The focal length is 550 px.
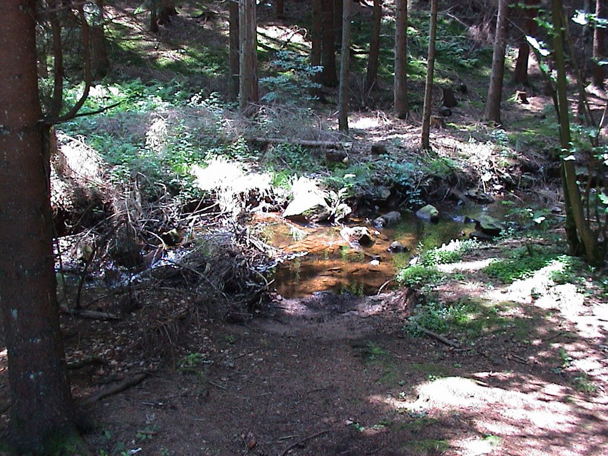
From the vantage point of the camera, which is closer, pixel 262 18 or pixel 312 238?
pixel 312 238

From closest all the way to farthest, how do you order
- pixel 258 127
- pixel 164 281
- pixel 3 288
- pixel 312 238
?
pixel 3 288 < pixel 164 281 < pixel 312 238 < pixel 258 127

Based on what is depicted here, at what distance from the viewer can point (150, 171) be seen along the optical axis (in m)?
12.4

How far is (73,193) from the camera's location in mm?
10414

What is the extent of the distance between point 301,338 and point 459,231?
6.71 meters

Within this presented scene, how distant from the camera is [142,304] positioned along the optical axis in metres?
6.67

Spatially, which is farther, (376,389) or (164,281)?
(164,281)

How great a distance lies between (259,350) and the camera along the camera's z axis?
6.30 meters

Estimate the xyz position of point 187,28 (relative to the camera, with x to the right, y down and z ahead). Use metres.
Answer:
(-5.35, -9.21, 25.25)

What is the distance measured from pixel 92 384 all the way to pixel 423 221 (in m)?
9.95

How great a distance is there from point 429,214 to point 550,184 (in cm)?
463

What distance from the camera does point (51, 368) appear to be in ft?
12.8

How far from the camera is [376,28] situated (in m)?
20.8

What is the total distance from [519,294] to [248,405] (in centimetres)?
403

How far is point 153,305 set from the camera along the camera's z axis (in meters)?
6.51

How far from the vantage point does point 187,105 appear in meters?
16.6

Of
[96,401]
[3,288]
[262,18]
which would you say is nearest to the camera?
[3,288]

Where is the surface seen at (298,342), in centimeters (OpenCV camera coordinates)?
(-7, 143, 682)

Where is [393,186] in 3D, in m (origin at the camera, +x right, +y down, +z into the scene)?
(2.42, -1.13, 14.74)

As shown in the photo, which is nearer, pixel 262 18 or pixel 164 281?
pixel 164 281

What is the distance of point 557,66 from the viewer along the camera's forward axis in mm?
7273

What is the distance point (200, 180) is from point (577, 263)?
8.28 metres

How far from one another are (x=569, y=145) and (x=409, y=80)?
1712cm
